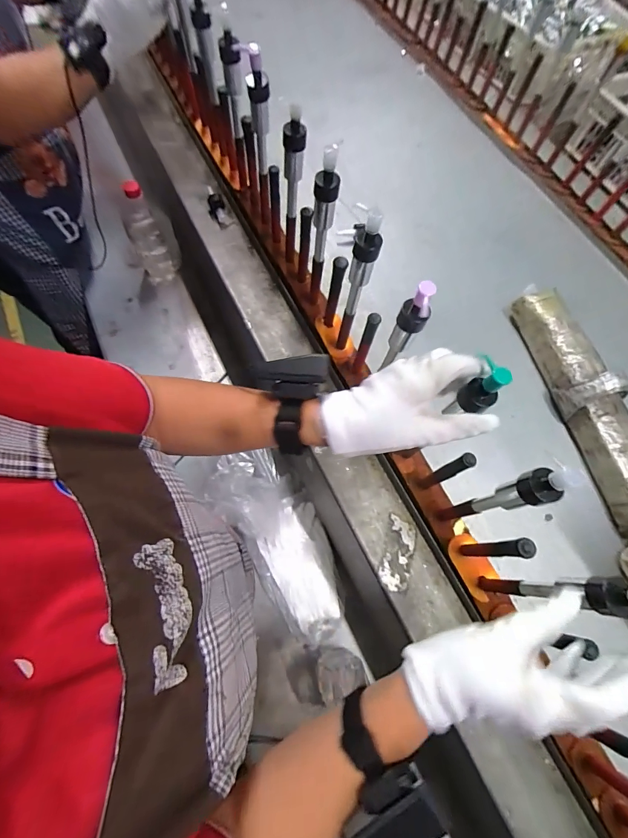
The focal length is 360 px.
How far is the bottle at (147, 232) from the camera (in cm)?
76.1
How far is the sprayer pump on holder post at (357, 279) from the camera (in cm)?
46.7
